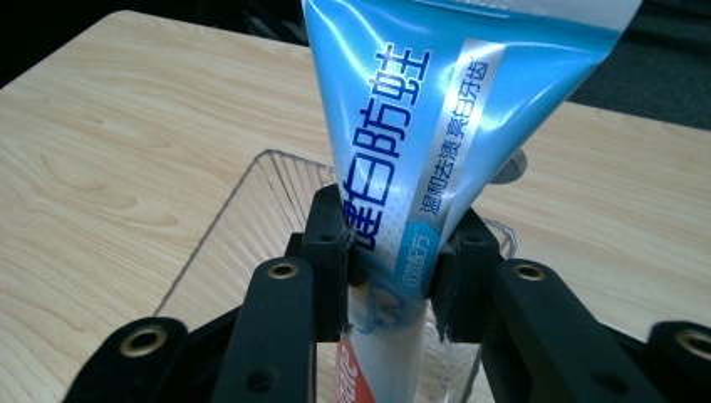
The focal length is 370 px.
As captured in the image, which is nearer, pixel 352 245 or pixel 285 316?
pixel 285 316

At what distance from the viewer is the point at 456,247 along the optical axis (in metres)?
0.078

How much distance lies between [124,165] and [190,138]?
6.3 cm

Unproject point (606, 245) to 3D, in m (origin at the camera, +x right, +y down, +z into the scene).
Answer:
(0.166, 0.028, 0.237)

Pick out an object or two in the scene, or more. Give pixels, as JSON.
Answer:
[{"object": "clear plastic container", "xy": [252, 209]}]

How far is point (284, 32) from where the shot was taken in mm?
1359

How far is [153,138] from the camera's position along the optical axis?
1.140 feet

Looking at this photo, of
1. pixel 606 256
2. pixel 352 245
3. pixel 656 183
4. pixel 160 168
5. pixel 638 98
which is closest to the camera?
pixel 352 245

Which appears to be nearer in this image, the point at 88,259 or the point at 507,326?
the point at 507,326

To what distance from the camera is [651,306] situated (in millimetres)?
214

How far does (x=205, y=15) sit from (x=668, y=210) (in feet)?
4.869

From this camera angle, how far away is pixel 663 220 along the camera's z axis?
0.243 metres

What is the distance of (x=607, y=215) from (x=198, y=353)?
27.5 centimetres

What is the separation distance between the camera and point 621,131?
0.944ft

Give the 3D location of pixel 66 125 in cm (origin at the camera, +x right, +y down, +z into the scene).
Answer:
(-29.9, -8.0, 37.5)

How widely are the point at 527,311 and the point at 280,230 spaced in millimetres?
145

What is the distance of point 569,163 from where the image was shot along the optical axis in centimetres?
27.7

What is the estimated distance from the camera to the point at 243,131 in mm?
338
